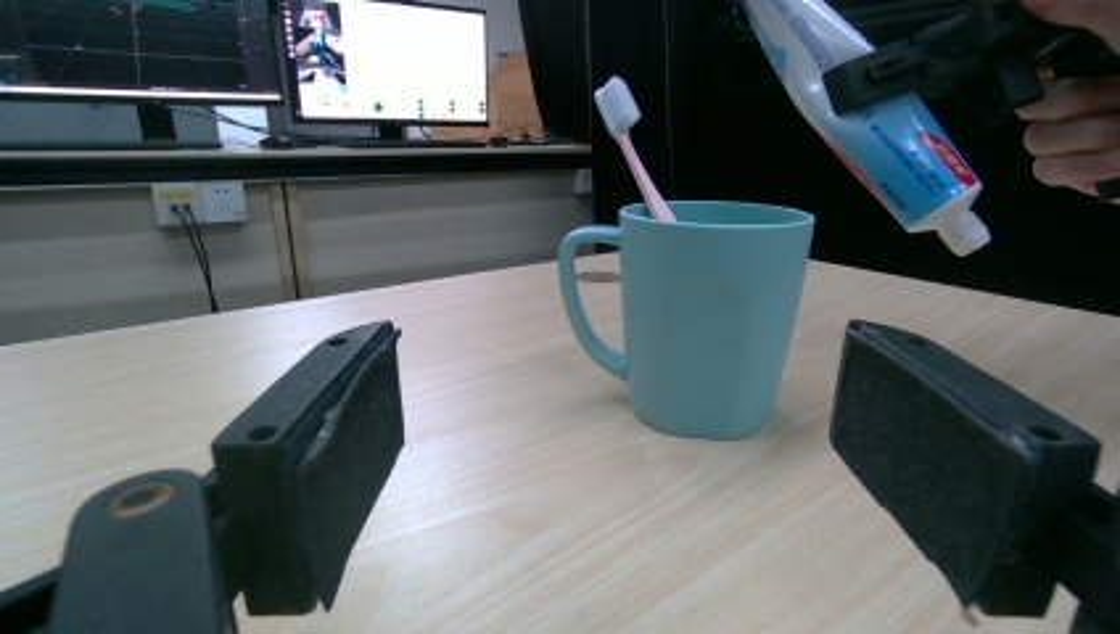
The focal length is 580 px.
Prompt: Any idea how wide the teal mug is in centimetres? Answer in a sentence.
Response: I'd estimate 11 centimeters.

